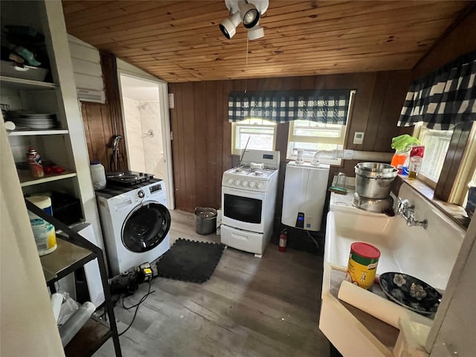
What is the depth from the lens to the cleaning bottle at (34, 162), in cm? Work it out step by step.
Edge pixels: (30, 146), (39, 178)
Real size parallel to the image plane: about 22.8 cm
Apparent size = sqrt((39 - 30)^2 + (178 - 146)^2) = 33 px
Focal length: about 200 px
Distance = focal length * real size / apparent size = 200 * 22.8 / 33 = 138.2 cm
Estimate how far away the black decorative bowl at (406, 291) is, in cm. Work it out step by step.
Edge pixels: (378, 277), (438, 306)
Real size parallel to the image plane: about 23.4 cm
Apparent size = sqrt((438 - 378)^2 + (306 - 277)^2) = 67 px
Distance = focal length * real size / apparent size = 200 * 23.4 / 67 = 69.9 cm
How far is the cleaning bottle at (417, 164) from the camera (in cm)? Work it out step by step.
Edge pixels: (418, 145), (412, 179)
Real size parallel to the image plane: about 27.1 cm
Apparent size = sqrt((418 - 412)^2 + (179 - 145)^2) = 35 px
Distance = focal length * real size / apparent size = 200 * 27.1 / 35 = 154.9 cm
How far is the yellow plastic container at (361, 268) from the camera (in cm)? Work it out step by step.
Edge pixels: (367, 243), (357, 285)
Real size parallel to the image plane: about 16.3 cm
Apparent size = sqrt((367 - 357)^2 + (285 - 243)^2) = 43 px
Distance = focal length * real size / apparent size = 200 * 16.3 / 43 = 75.8 cm
